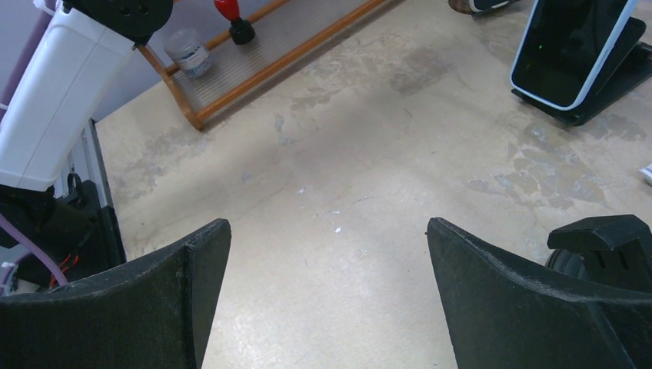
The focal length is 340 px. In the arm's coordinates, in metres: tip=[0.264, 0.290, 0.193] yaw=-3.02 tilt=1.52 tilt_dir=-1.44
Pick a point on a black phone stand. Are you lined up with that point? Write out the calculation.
Black phone stand: at (632, 69)
Spot straight below the gripper: (388, 322)
Gap right in the image ≈ 0.285 m
Gap up in the image ≈ 0.231 m
Image right, in the arm's axes = (cos(yaw), sin(yaw)) = (cos(-3.02), sin(-3.02)) = (-0.993, -0.121)
Image up, in the arm's axes = (-sin(yaw), cos(yaw)) = (0.121, -0.993)
Move = gap right × image right + gap up × image up = 0.285 × (-0.993, -0.121) + 0.231 × (0.121, -0.993) = (-0.255, -0.264) m
Target = tip + move = (0.264, 0.290) + (-0.255, -0.264) = (0.009, 0.026) m
Length of the move = √((-0.255)² + (-0.264)²) = 0.367 m
Lined up (within 0.02 m)? 0.367 ≥ 0.02, so no
